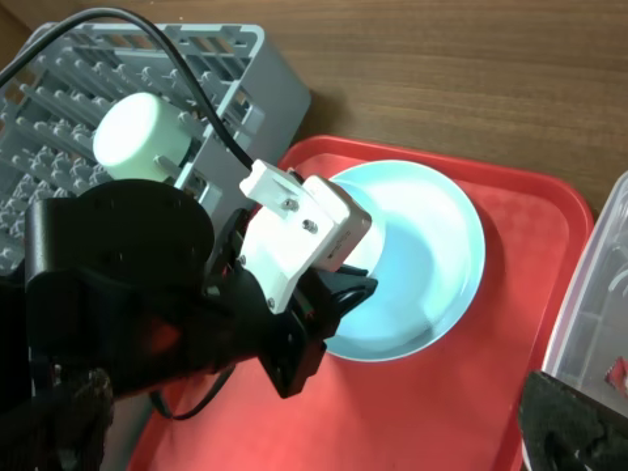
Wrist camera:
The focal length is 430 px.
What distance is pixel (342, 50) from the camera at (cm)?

I'd say 51 centimetres.

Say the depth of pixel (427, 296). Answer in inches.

Looks like 14 inches.

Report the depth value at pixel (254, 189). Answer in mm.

The depth is 234 millimetres.

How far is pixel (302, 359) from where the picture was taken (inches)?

Its depth is about 10 inches.

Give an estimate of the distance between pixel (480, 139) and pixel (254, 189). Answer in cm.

~25 centimetres

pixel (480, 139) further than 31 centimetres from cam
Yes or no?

Yes.

